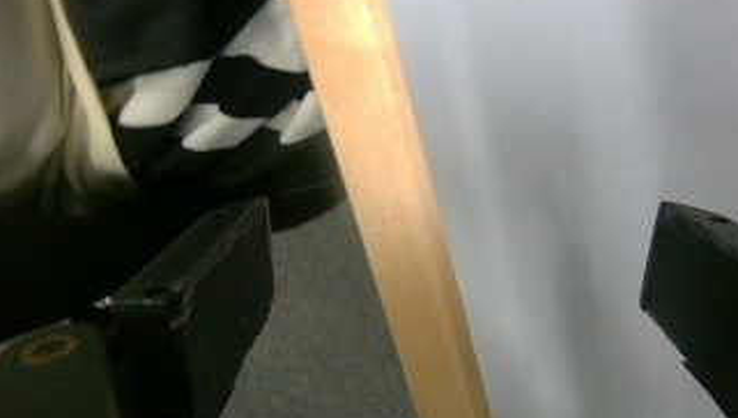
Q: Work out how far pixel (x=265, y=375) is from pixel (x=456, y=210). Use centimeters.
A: 105.6 cm
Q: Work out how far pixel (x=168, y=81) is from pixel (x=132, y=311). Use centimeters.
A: 19.8 cm
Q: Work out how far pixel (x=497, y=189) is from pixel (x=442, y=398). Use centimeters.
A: 8.8 cm
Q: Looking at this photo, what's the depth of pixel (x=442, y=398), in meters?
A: 0.187 m
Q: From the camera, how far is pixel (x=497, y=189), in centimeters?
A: 14.7 cm
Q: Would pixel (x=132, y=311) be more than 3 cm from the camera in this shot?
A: yes
